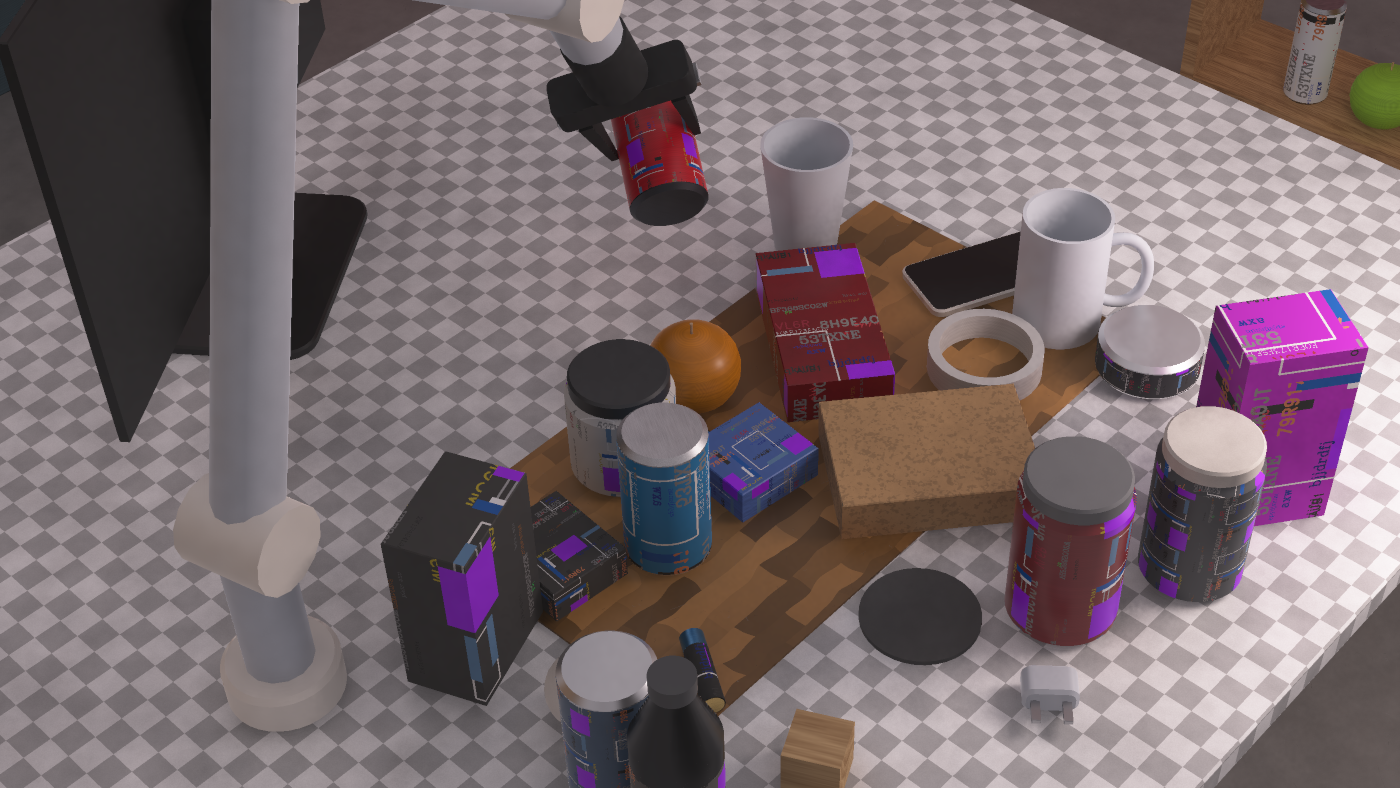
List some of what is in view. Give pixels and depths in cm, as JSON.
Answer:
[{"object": "box", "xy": [821, 328], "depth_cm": 163.3}, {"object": "can", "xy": [601, 705], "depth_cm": 125.9}]

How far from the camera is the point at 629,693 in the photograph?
4.144ft

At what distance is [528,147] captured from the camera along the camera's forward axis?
190.2 centimetres

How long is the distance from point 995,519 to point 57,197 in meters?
0.716

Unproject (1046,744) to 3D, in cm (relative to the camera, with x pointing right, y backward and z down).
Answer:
(23.7, -137.6, 24.0)

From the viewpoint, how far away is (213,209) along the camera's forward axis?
1200 mm

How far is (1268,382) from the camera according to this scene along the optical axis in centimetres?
141.4

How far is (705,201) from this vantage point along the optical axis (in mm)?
1655

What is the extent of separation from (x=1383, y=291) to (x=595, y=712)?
0.843 m

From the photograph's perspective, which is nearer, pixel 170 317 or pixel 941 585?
pixel 941 585

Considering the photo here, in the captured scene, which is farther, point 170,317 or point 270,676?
point 170,317

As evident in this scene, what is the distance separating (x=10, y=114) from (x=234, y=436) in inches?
77.35

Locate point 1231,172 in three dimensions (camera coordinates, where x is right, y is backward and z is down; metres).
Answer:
(0.488, -1.843, -0.203)

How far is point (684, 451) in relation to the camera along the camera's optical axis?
1.418 m

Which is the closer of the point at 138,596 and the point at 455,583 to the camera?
the point at 455,583

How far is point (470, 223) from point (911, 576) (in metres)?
0.572

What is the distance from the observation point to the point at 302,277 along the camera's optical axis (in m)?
1.753

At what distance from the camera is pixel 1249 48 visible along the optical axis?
2.548 metres
